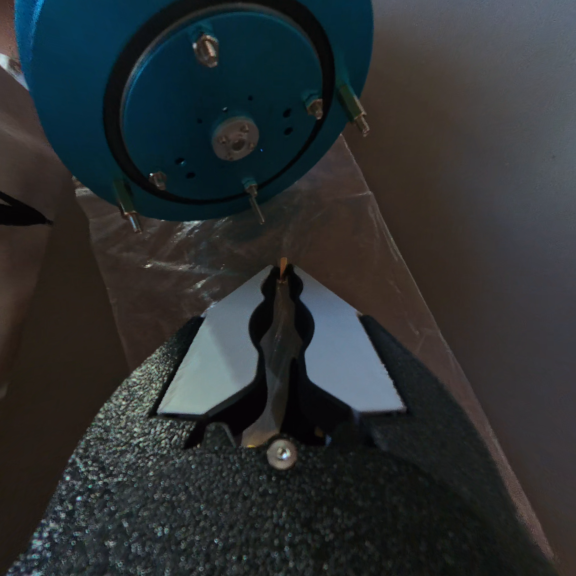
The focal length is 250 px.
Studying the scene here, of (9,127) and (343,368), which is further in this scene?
(9,127)

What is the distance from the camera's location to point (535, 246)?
161mm

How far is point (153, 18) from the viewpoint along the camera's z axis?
6.3cm

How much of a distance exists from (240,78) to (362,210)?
0.11m

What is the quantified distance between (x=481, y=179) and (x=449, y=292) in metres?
0.08

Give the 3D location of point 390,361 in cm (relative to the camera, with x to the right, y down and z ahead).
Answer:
(3.1, 2.2, 7.6)

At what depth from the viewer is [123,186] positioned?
9.6cm

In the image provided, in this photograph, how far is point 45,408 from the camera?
0.458 ft

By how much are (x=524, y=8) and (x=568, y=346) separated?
249 mm

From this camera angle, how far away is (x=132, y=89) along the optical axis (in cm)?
7.2

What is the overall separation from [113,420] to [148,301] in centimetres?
10.4

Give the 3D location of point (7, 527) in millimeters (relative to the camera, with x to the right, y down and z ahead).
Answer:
(-147, 126, 128)

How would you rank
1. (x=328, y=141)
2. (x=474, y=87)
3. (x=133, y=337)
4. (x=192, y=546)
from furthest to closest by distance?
1. (x=474, y=87)
2. (x=133, y=337)
3. (x=328, y=141)
4. (x=192, y=546)

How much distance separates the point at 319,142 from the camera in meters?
0.13

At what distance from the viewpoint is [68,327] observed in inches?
5.86

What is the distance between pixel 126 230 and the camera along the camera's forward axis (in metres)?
0.16

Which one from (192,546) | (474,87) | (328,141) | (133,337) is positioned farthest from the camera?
(474,87)

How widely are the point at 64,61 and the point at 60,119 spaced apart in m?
0.02

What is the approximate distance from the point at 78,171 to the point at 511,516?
146 millimetres

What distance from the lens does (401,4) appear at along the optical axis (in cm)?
19.7

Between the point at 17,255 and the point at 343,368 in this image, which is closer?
the point at 343,368

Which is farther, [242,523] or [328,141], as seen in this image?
[328,141]

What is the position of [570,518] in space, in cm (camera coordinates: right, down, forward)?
(14.9, 12.1, 13.2)
